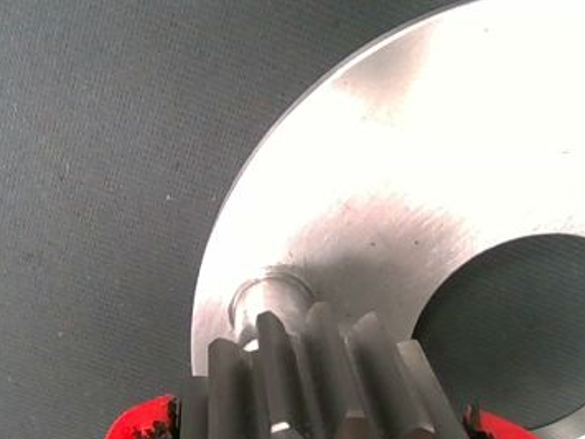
[INFO] lens-to-bare peg at (269, 297) distance: 11.8 centimeters
[INFO] est. distance the bare peg at (269, 297) to pixel (514, 190): 4.9 centimeters
[INFO] pixel (514, 190) depth estimate: 12.1 centimeters
[INFO] pixel (534, 70) depth from viewpoint: 11.7 centimeters
[INFO] nearer of pixel (419, 104) and pixel (417, 317): Pixel (419, 104)
[INFO] camera depth of pixel (295, 418): 7.4 centimeters
[INFO] 3D dist pixel (417, 317) to pixel (519, 60): 5.4 centimeters
